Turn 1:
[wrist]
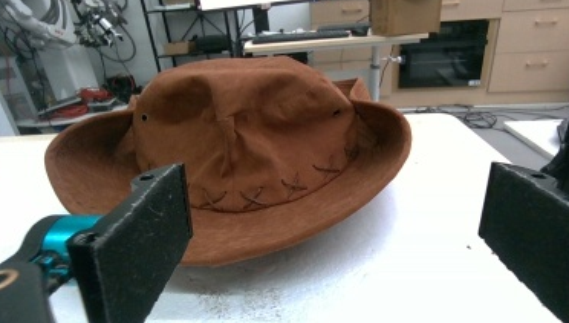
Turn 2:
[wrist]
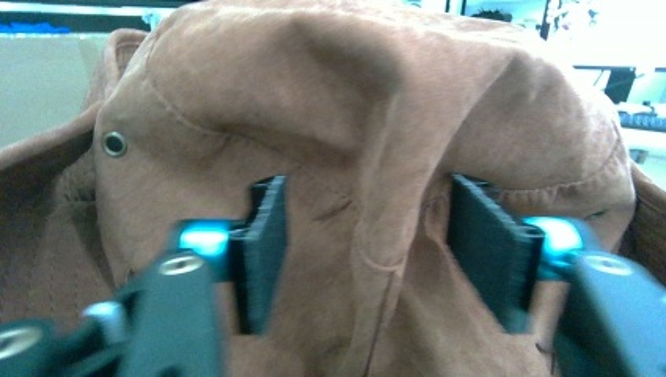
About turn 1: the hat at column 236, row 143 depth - 27 centimeters
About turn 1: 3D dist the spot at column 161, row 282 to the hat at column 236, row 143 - 20 centimeters
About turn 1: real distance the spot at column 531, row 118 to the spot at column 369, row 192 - 269 centimeters
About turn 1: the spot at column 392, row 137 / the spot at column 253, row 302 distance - 18 centimeters
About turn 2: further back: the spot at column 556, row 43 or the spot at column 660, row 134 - the spot at column 556, row 43
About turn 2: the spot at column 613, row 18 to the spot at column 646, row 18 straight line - 9 centimeters
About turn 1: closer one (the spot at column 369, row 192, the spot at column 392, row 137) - the spot at column 369, row 192
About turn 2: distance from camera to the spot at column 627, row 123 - 111 centimeters
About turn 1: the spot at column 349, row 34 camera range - 158 centimeters
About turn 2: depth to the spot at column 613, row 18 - 121 centimeters
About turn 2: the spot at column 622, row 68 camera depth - 124 centimeters
